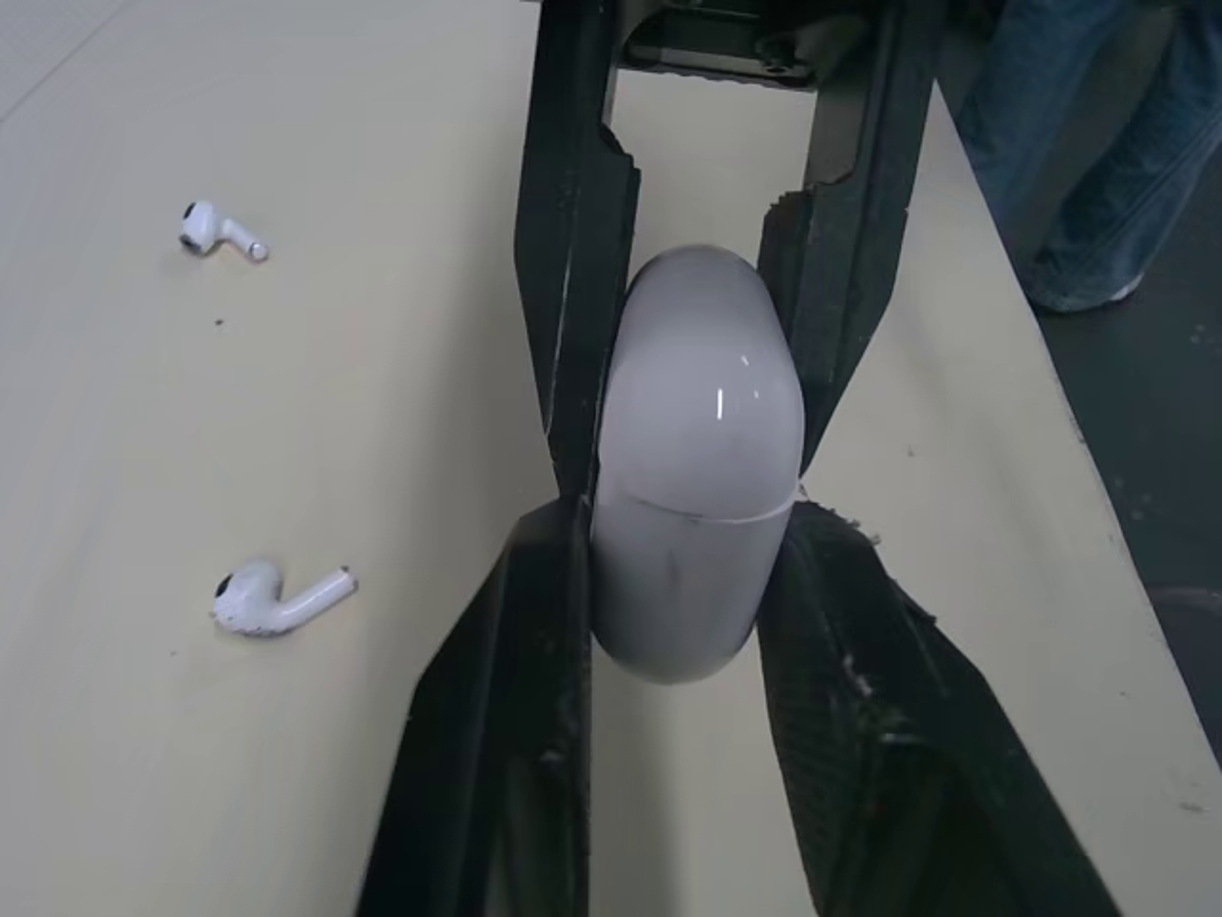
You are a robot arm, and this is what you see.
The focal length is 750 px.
Test: the white earbud case at pixel <694, 476> width greater than 4 centimeters? True or false?
Answer:
false
How far into the scene is the white earbud case at pixel <694, 476>, counting from the camera in centimeters? Use a full sentence.
Answer:
The white earbud case at pixel <694, 476> lies at roughly 7.0 centimeters from the camera.
Check the length of the white earbud case at pixel <694, 476>. Give it in centimeters. Use a full sentence.
Answer:
Physically, the white earbud case at pixel <694, 476> is about 5.1 centimeters in length.
